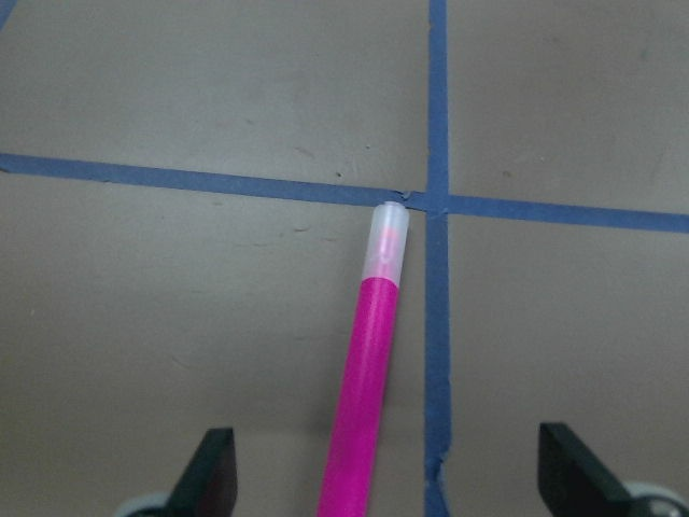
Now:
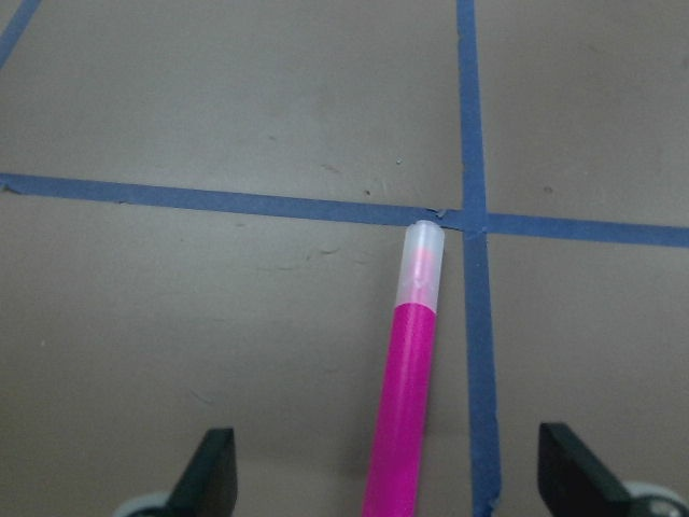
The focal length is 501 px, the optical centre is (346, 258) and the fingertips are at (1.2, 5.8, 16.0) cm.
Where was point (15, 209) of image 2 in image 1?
[4, 187]
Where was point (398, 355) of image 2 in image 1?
[363, 325]
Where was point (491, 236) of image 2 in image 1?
[452, 216]
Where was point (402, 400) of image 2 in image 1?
[364, 365]
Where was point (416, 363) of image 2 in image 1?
[379, 332]
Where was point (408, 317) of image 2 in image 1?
[373, 290]
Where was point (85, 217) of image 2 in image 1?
[71, 194]
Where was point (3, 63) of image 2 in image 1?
out of view
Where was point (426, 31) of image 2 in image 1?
[399, 21]
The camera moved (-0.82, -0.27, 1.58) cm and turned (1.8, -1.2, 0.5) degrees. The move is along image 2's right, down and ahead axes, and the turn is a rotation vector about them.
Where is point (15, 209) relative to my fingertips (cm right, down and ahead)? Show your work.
Match in image 1: (4, 187)
Lens distortion: small
Corrected for the turn = (4, 187) rotated by (-1.8, 1.2, -0.5) degrees = (20, 207)
Disparity in x = 20 − 15 = 5 px, too small to triangulate
Depth by eye ≈ 21.4 cm
Right of the camera = (x − centre x) × depth / focal length = (15 − 346) × 21.4 / 501 = -14.1 cm
Down from the camera = (y − centre y) × depth / focal length = (209 − 258) × 21.4 / 501 = -2.1 cm
From the fingertips = (right, down, depth) − fingertips = (-14.1, -2.1, 21.4) − (1.2, 5.8, 16.0) = (-15.3, -7.9, 5.4) cm
Between the fingers? no
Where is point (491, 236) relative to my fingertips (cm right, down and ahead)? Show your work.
Match in image 1: (452, 216)
Lens distortion: small
Corrected for the turn = (452, 216) rotated by (-1.8, 1.2, -0.5) degrees = (462, 231)
Disparity in x = 462 − 491 = -29 px
Pixels from centre = 462 − 346 = 116 px
Depth = (focal length × move right − pixels from centre × move ahead) / disparity = (501 × (-0.82) − 116 × 1.58) / (-29) = (-410.82 − 183.28) / (-29) = -594.1 / (-29) = 20.5 cm
Right of the camera = (x − centre x) × depth / focal length = (491 − 346) × 20.5 / 501 = 5.9 cm
Down from the camera = (y − centre y) × depth / focal length = (236 − 258) × 20.5 / 501 = -0.9 cm
From the fingertips = (right, down, depth) − fingertips = (5.9, -0.9, 20.5) − (1.2, 5.8, 16.0) = (4.7, -6.7, 4.5) cm
Between the fingers? no
